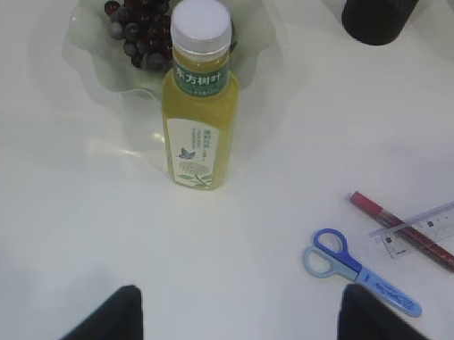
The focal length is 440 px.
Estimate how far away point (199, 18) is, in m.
0.28
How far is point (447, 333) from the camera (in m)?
0.42
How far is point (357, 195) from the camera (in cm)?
46.5
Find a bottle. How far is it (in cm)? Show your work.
Location: (200, 94)
Endpoints: (163, 89), (238, 98)
Apparent size = √((238 - 163)² + (98 - 89)²) = 76 px
Physical size ≈ 6.0 cm
Depth = focal length × physical size / apparent size = 440 × 6.0 / 76 = 34.7 cm
